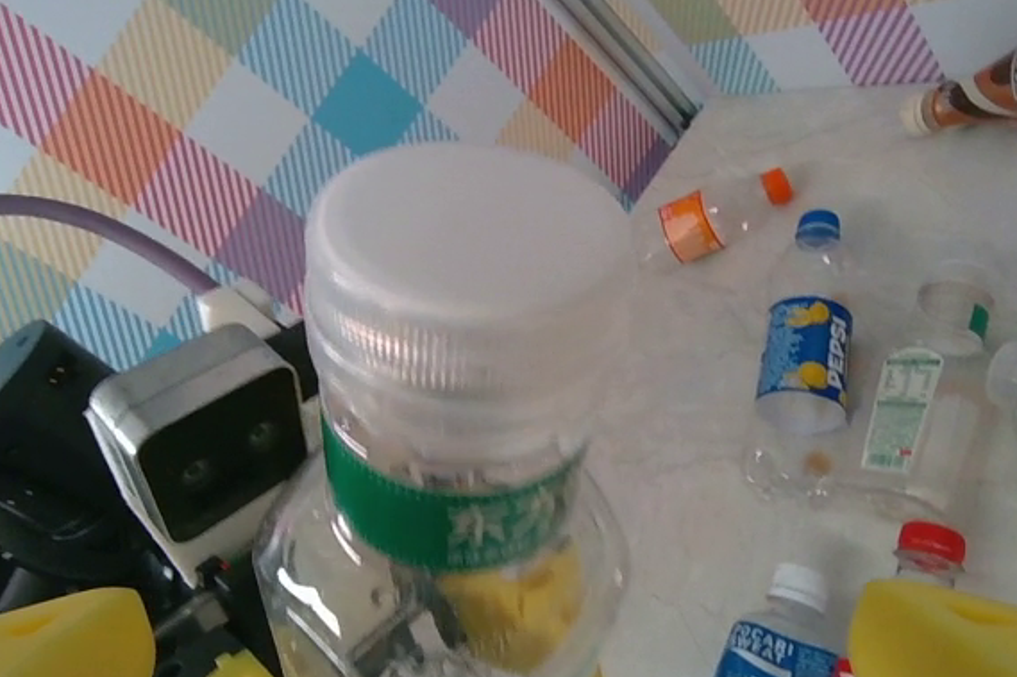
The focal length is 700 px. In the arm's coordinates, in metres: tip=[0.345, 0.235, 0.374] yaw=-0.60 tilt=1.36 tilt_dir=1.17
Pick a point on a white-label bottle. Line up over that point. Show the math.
White-label bottle: at (905, 409)
Going straight down, the gripper lands: below the picture
Gap right in the picture ≈ 0.031 m
Gap up in the picture ≈ 0.221 m
Picture right, in the arm's axes = (cos(yaw), sin(yaw)) = (cos(-0.60), sin(-0.60)) = (0.825, -0.565)
Picture up, in the arm's axes = (-sin(yaw), cos(yaw)) = (0.565, 0.825)
Move = gap right × picture right + gap up × picture up = 0.031 × (0.825, -0.565) + 0.221 × (0.565, 0.825) = (0.150, 0.165) m
Target = tip + move = (0.345, 0.235) + (0.150, 0.165) = (0.495, 0.400) m
Length of the move = √(0.150² + 0.165²) = 0.223 m
Lined up to begin with (within 0.02 m)? 0.223 ≥ 0.02, so no
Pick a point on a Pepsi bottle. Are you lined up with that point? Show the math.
Pepsi bottle: at (803, 363)
Going straight down, the gripper lands: below the picture
Gap right in the picture ≈ -0.007 m
Gap up in the picture ≈ 0.288 m
Picture right, in the arm's axes = (cos(yaw), sin(yaw)) = (cos(-0.60), sin(-0.60)) = (0.825, -0.565)
Picture up, in the arm's axes = (-sin(yaw), cos(yaw)) = (0.565, 0.825)
Move = gap right × picture right + gap up × picture up = -0.007 × (0.825, -0.565) + 0.288 × (0.565, 0.825) = (0.157, 0.242) m
Target = tip + move = (0.345, 0.235) + (0.157, 0.242) = (0.502, 0.477) m
Length of the move = √(0.157² + 0.242²) = 0.288 m
Lined up (within 0.02 m)? 0.288 ≥ 0.02, so no
